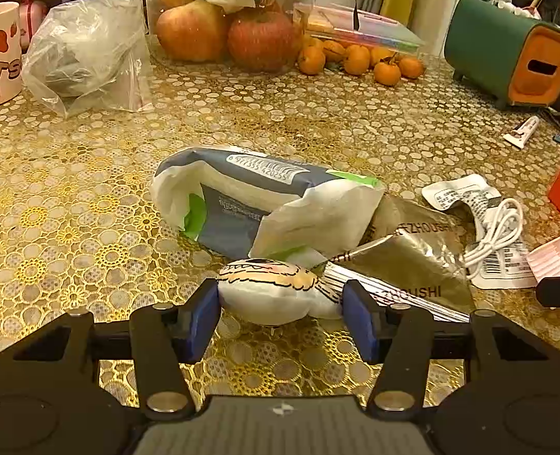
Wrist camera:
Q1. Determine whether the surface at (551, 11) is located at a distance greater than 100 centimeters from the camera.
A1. Yes.

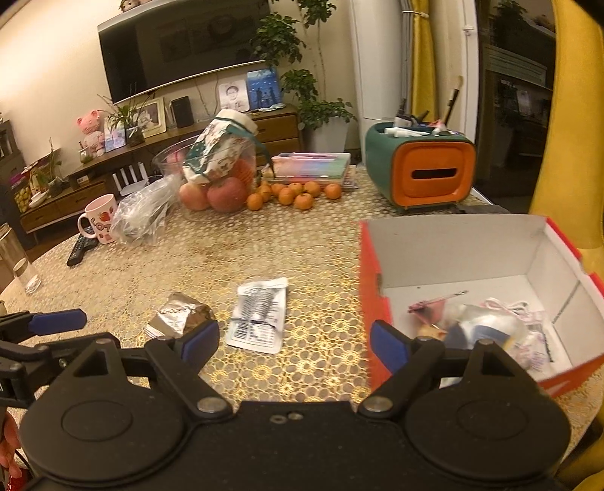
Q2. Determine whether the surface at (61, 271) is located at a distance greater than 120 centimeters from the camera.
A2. No.

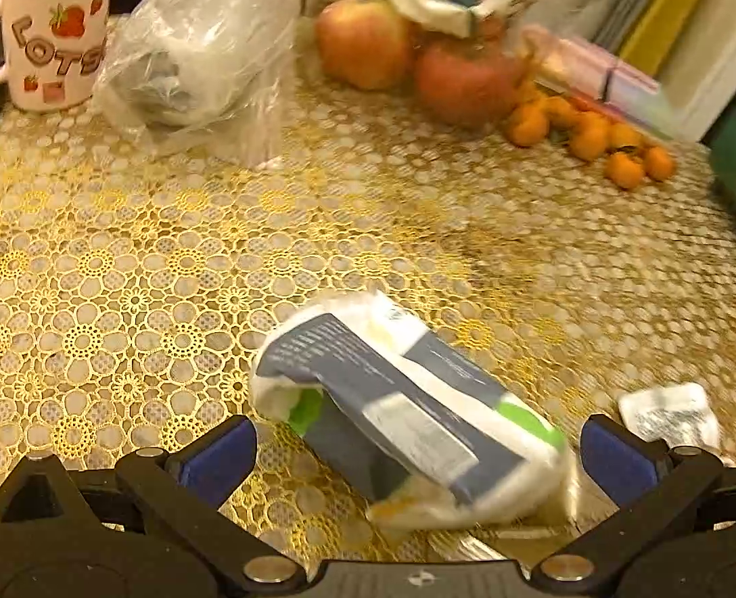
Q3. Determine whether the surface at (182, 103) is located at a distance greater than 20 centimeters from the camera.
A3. Yes.

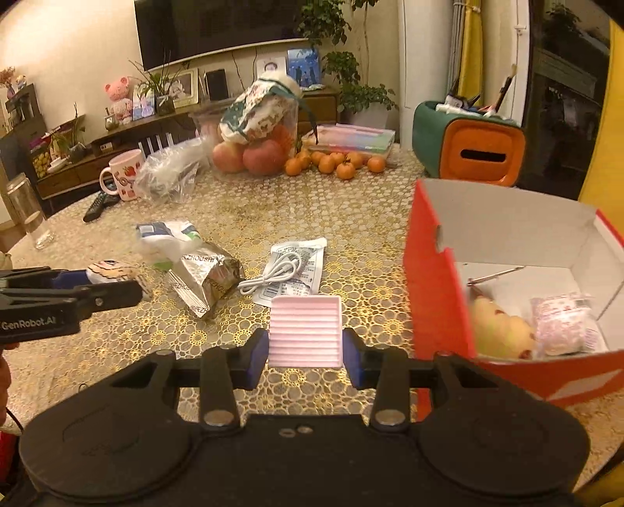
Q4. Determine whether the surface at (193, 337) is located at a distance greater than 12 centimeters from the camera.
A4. Yes.

